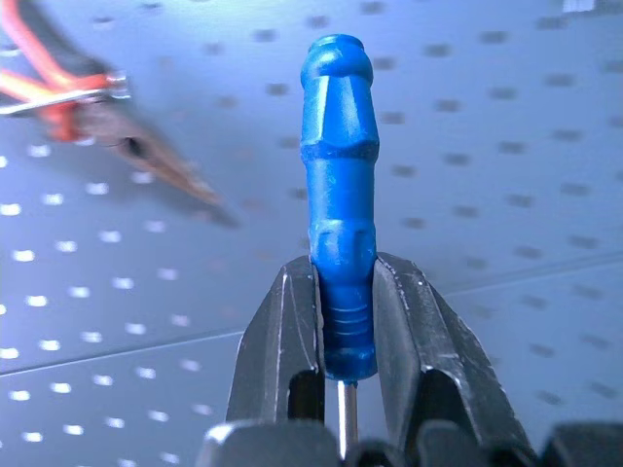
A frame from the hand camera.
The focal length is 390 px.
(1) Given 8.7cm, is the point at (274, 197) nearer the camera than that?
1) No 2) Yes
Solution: 1
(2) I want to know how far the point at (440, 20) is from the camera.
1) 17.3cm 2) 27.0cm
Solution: 1
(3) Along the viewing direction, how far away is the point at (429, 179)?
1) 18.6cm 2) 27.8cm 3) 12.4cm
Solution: 1
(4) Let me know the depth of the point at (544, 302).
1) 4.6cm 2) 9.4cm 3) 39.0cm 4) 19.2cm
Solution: 4
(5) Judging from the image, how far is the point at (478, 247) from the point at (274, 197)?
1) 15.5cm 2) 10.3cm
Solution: 2
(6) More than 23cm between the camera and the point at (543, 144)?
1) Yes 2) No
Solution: 2
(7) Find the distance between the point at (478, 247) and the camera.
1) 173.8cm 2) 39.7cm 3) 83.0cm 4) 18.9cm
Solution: 4
